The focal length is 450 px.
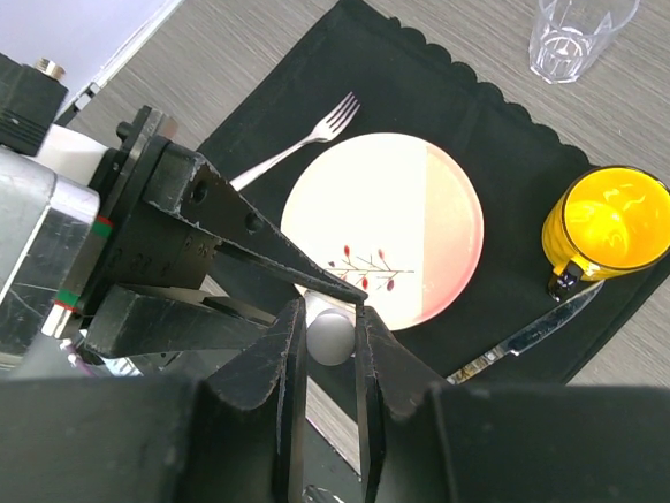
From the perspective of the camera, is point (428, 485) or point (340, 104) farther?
point (340, 104)

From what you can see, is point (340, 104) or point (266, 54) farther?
point (266, 54)

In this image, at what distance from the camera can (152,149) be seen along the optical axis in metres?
0.142

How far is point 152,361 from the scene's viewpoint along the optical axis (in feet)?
1.632

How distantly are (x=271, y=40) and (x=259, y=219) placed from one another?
1.477ft

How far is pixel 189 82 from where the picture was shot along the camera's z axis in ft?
1.854

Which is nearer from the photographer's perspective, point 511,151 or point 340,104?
point 511,151

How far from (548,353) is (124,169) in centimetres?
40.5

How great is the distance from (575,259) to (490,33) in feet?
0.935

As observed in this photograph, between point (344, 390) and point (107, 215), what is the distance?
35.1 centimetres

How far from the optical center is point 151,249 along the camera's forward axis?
16.3 centimetres

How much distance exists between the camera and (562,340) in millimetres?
421

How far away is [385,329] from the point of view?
11.8 centimetres

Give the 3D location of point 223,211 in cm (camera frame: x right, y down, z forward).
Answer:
(-3.9, -1.4, 16.1)

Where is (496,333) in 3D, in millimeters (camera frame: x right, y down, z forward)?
(157, 79, 433)

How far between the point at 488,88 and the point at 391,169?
14.0 cm

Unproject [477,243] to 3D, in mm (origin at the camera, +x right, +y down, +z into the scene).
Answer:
(141, -8, 445)

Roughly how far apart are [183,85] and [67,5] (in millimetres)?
169

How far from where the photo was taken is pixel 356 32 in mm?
528

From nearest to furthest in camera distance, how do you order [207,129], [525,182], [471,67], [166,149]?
[166,149]
[525,182]
[471,67]
[207,129]

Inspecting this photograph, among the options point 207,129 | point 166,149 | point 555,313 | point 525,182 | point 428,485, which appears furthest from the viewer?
point 207,129

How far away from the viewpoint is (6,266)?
0.276 ft

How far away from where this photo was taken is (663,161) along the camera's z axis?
44.1cm
